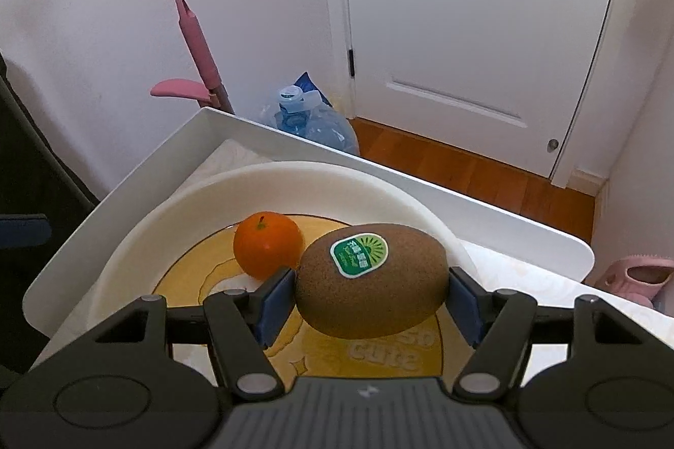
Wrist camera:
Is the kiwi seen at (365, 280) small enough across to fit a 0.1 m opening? Yes.
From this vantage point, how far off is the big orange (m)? 0.180
